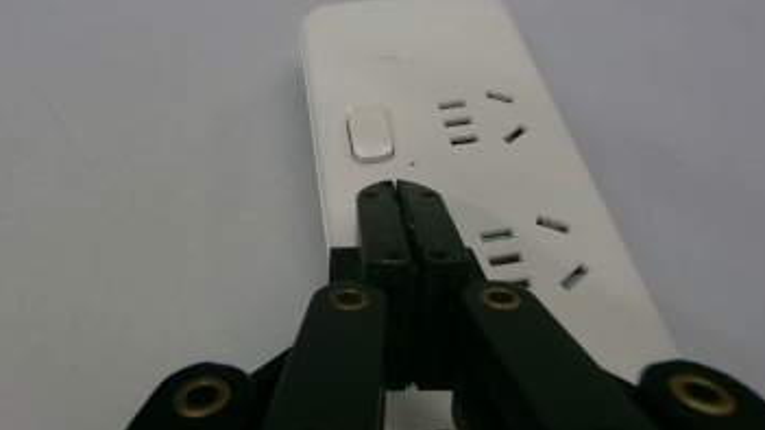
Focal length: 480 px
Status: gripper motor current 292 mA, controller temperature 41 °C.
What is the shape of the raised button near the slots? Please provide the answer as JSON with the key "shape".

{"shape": "rounded rectangle"}

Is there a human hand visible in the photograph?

No, no human hand is visible.

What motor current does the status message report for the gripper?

292 mA

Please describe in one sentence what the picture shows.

A black gripper with closed jaws is positioned over a white power strip that lies on a plain grey surface.

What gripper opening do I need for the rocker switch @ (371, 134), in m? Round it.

approx. 0.01m

